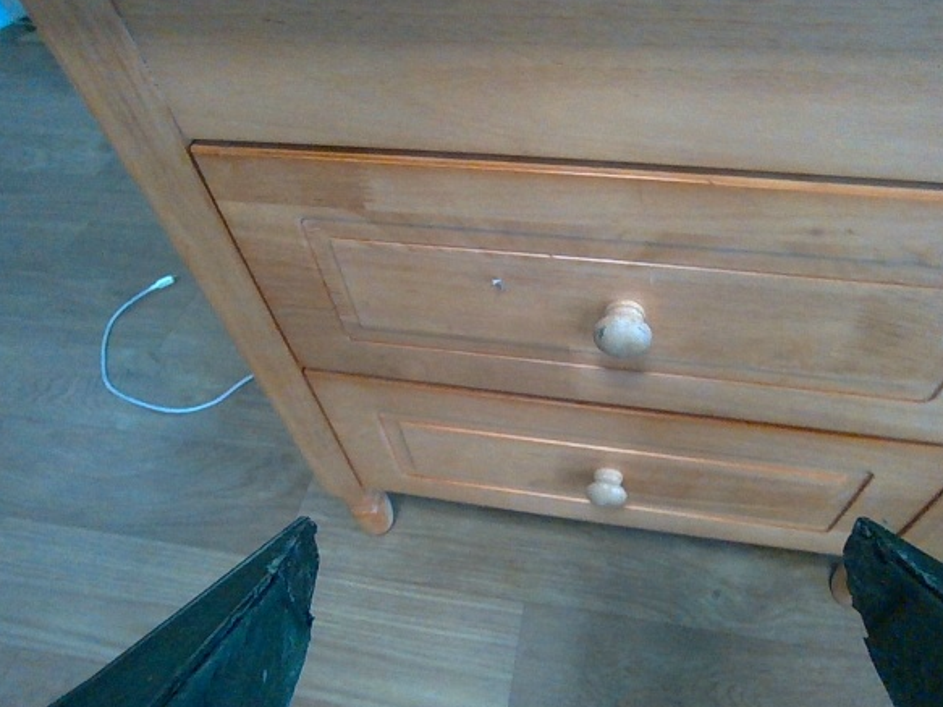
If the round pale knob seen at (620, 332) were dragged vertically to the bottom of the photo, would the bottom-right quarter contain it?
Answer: Yes
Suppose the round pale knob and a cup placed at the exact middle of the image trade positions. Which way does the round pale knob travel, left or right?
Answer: Left
